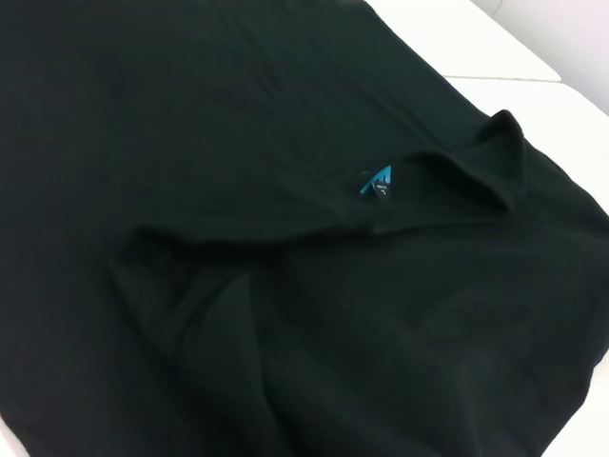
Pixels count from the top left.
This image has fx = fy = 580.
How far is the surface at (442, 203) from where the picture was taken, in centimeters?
About 41.1 cm.

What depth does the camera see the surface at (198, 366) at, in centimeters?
22.1 cm from the camera.

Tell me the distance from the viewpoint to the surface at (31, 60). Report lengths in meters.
Approximately 0.319 m.

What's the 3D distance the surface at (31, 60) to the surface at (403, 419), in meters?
They're about 0.267 m apart.

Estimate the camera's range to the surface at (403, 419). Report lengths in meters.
Roughly 0.248 m from the viewpoint.

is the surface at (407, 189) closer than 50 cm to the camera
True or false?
true

